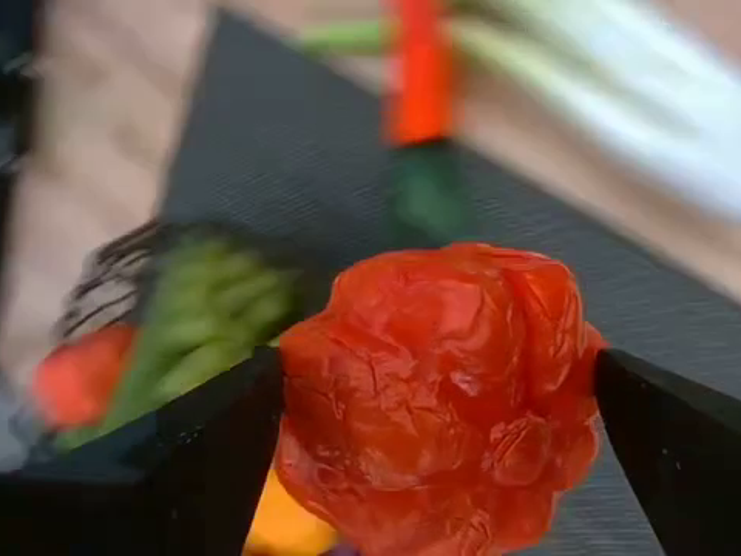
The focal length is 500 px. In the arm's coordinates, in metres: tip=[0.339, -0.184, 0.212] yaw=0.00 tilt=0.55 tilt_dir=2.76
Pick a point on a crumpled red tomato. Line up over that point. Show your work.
Crumpled red tomato: pixel (439, 393)
Going straight down, the gripper lands at: (446, 369)
Error right in the image: about 0.005 m
Error up in the image: about -0.001 m
Image right, in the arm's axes = (cos(yaw), sin(yaw)) = (cos(0.00), sin(0.00)) = (1.000, 0.000)
Image up, in the arm's axes = (-sin(yaw), cos(yaw)) = (0.000, 1.000)
Move = error right * image right + error up * image up = 0.005 * (1.000, 0.000) + (-0.001) * (0.000, 1.000) = (0.005, -0.001) m
Target = tip + move = (0.339, -0.184) + (0.005, -0.001) = (0.344, -0.185) m
Distance to move = sqrt(0.005^2 + (-0.001)^2) = 0.005 m
Lined up before moving (within 0.02 m)? 0.005 < 0.02, so yes
